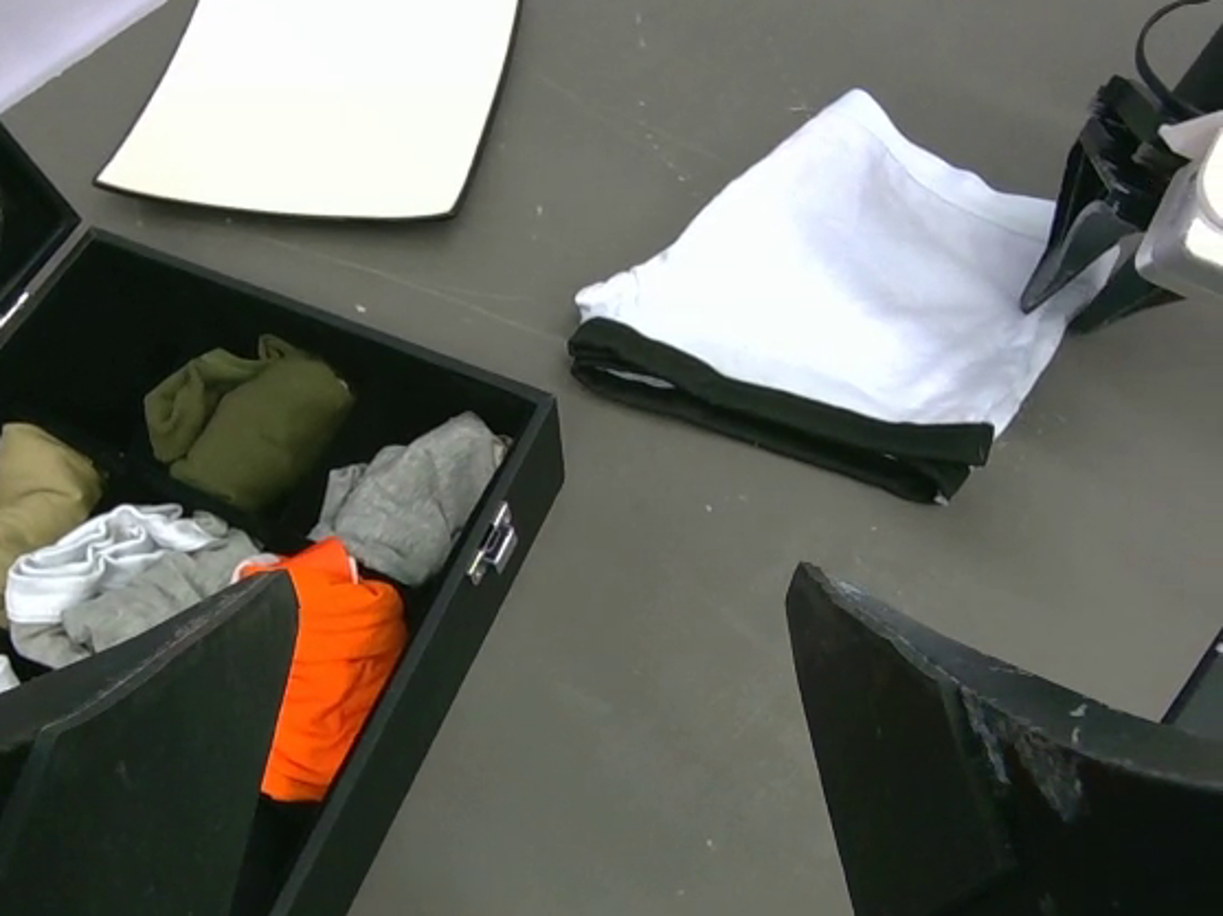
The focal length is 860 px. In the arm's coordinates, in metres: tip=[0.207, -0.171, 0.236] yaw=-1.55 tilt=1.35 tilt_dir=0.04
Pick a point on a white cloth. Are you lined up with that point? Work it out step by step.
White cloth: at (855, 275)
Where the gripper would land if it went straight down: (592, 779)
Offset right in the image ≈ 0.137 m
Offset up in the image ≈ 0.234 m
Image right, in the arm's axes = (cos(yaw), sin(yaw)) = (cos(-1.55), sin(-1.55)) = (0.021, -1.000)
Image up, in the arm's axes = (-sin(yaw), cos(yaw)) = (1.000, 0.021)
Move = offset right × image right + offset up × image up = 0.137 × (0.021, -1.000) + 0.234 × (1.000, 0.021) = (0.237, -0.132) m
New position = tip + move = (0.207, -0.171) + (0.237, -0.132) = (0.444, -0.303) m
Length of the move = √(0.237² + (-0.132)²) = 0.271 m
Lined up (within 0.02 m)? 0.271 ≥ 0.02, so no
